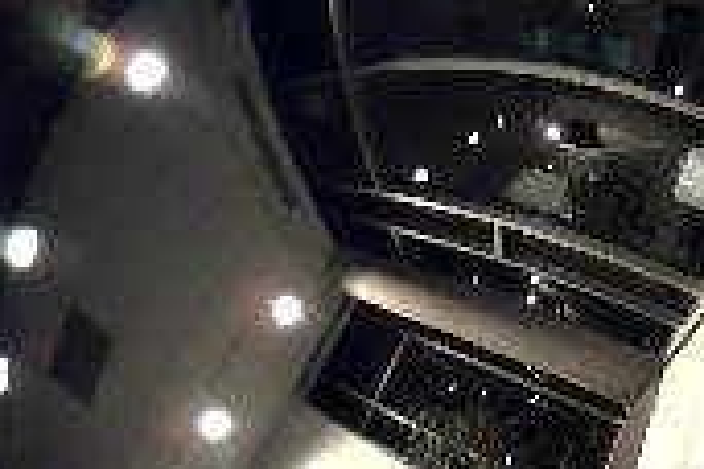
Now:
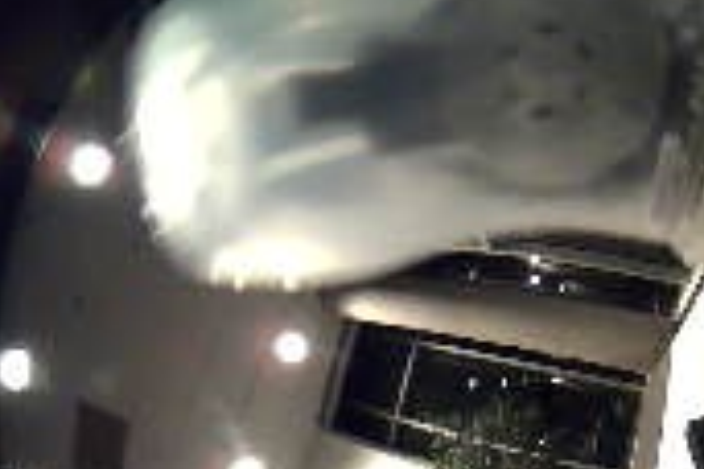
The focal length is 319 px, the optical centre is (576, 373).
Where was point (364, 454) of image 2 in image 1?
[334, 434]
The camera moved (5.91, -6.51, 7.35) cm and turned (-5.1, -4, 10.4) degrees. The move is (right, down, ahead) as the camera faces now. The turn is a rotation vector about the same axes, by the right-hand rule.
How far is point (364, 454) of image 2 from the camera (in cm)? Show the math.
Same point in image 1: (334, 434)
Lens distortion: too large to triangulate
Estimated depth: about 281.6 cm
